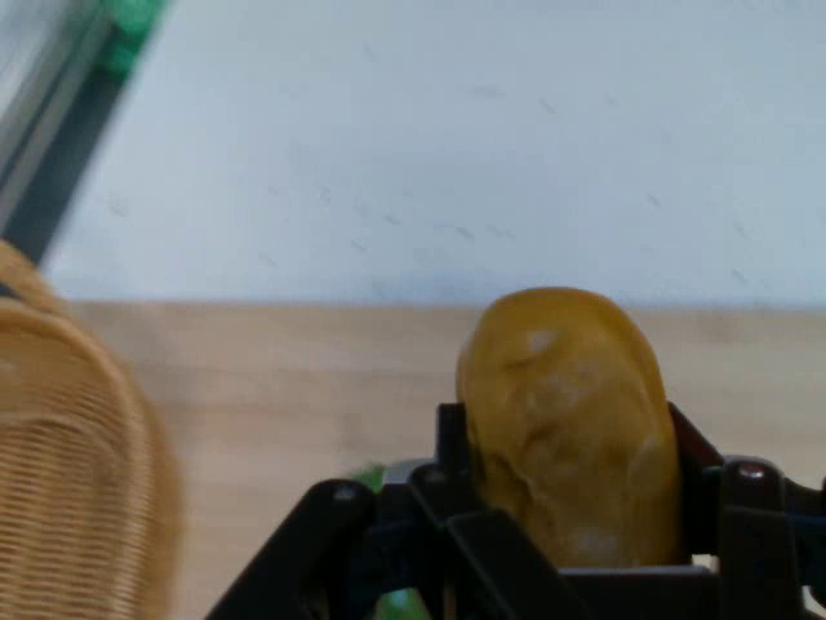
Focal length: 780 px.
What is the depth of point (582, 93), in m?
0.543
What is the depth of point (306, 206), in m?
0.546
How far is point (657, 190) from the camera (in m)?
0.491
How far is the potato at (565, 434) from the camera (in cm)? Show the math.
Physical size ≈ 4.0 cm
Edge pixels: (477, 455), (669, 410)
Size in pixels = √((669 − 477)² + (455 − 410)²) = 197 px
Depth = focal length × physical size / size in pixels = 780 × 4.0 / 197 = 15.8 cm
